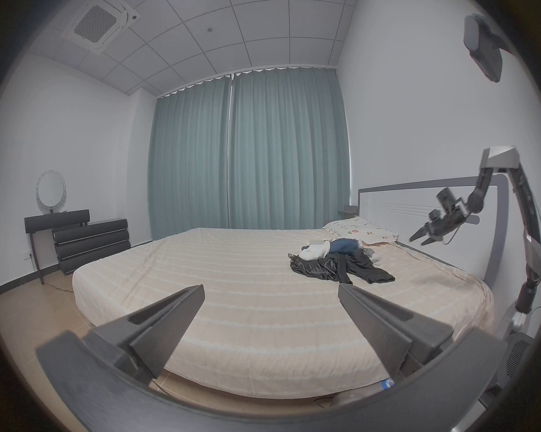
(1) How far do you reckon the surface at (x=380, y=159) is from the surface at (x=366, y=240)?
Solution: 78.1 centimetres.
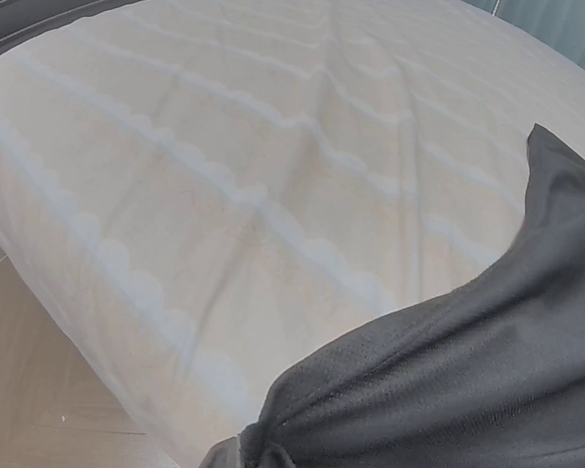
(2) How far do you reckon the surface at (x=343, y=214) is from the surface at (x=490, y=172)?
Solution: 14.5 centimetres.
